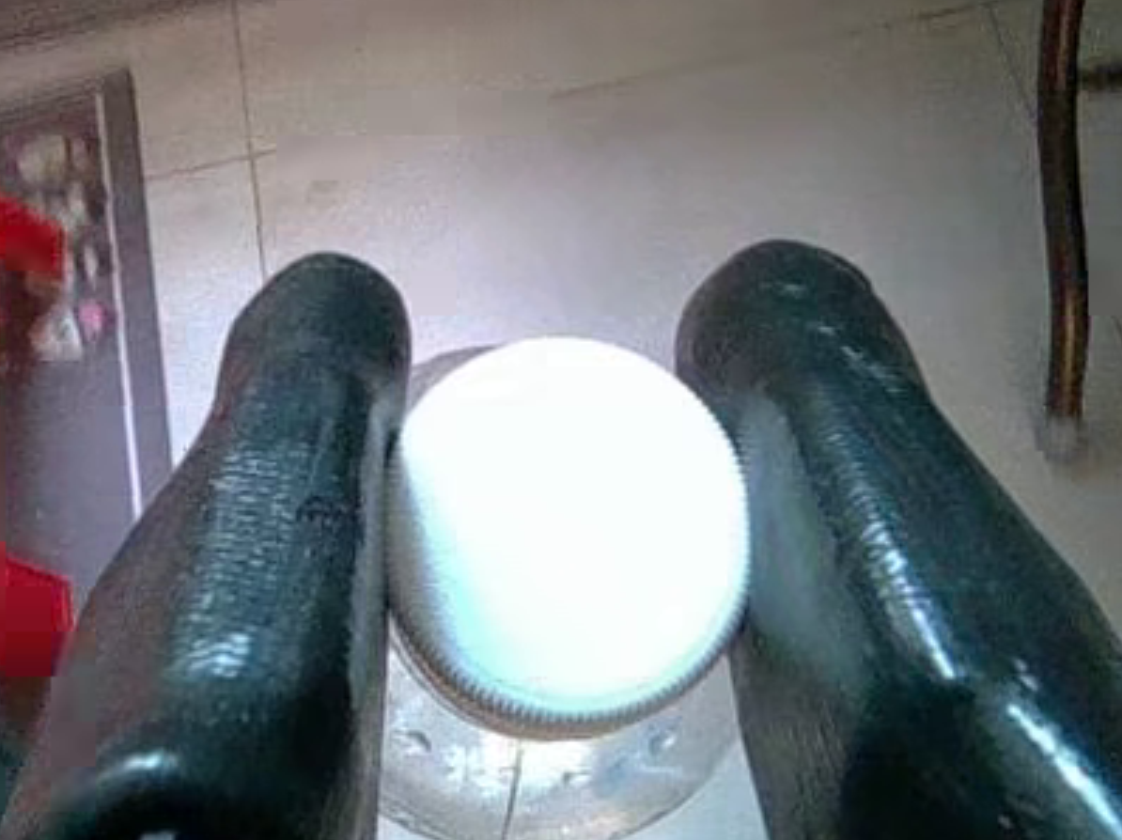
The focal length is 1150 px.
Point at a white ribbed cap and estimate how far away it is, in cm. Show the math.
Position in the image: (565, 503)
Opposite edges: (568, 339), (568, 734)
Span in pixels = 734 − 339 = 395 px
True span ≈ 2.9 cm
Distance = focal length × true span / span in pixels = 1150 × 2.9 / 395 = 8.4 cm
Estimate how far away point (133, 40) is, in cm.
96.3
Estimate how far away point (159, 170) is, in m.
0.919
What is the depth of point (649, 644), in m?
0.076
